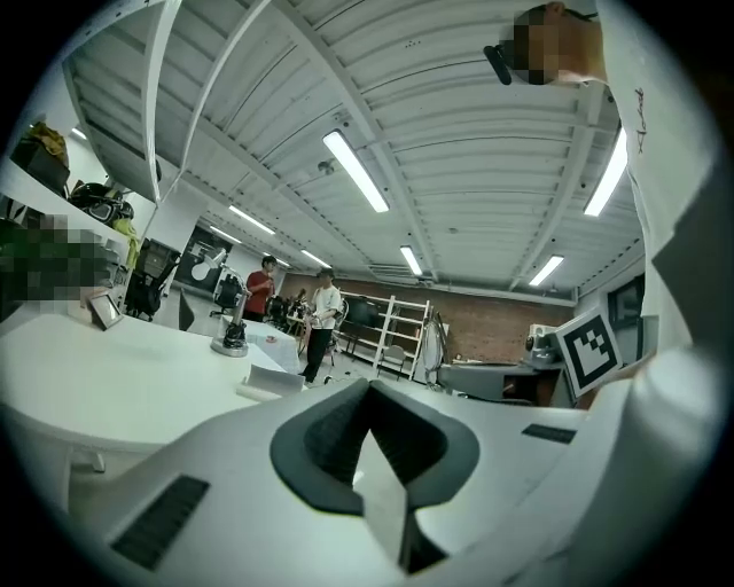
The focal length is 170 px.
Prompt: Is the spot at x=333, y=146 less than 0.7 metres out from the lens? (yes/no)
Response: No.

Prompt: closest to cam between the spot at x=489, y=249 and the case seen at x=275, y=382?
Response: The case seen at x=275, y=382.

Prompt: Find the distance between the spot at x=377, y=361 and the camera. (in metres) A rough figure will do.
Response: 4.2 metres.

